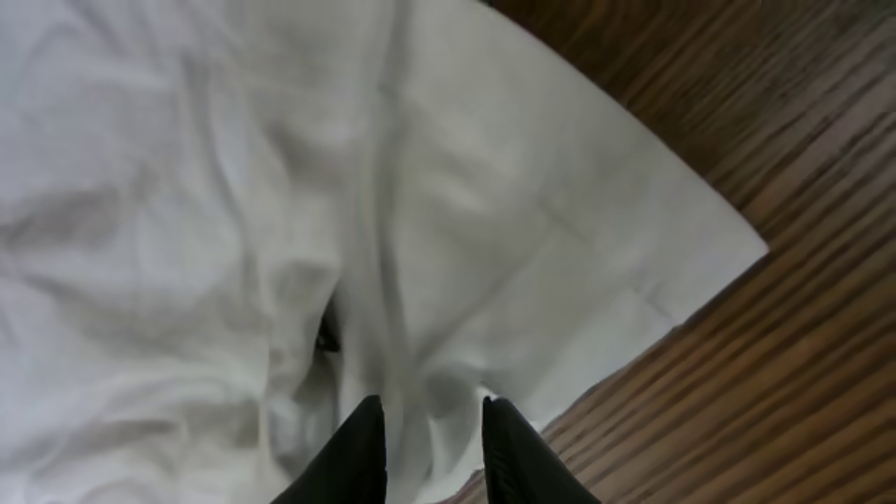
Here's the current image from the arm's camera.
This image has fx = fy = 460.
1. am i left of the white fabric near (269, 149)
True or false?
False
2. camera view, up or down, to get the fingers pointed at the white fabric near (269, 149)
Up
3. What depth would a depth sensor at the camera report for the white fabric near (269, 149)?
Roughly 111 millimeters
